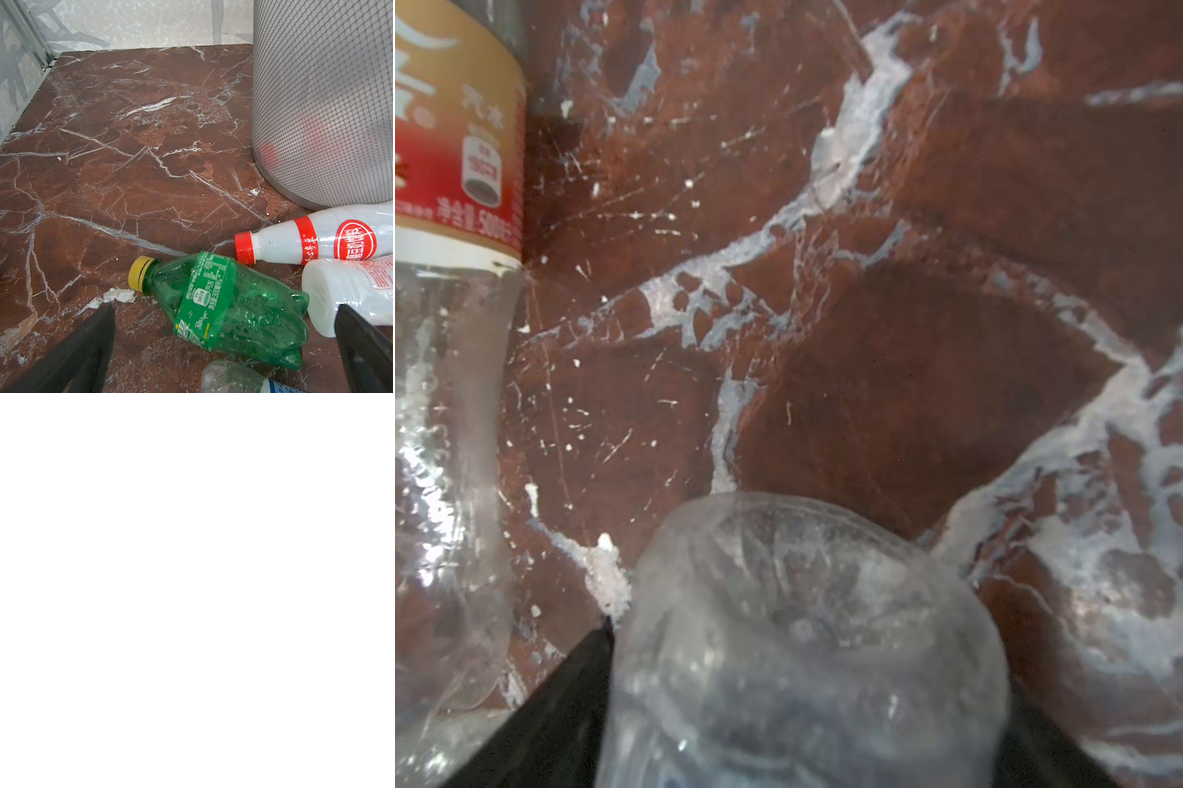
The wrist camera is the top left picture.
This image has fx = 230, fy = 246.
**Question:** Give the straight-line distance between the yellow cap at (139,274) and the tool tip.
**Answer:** approx. 138 millimeters

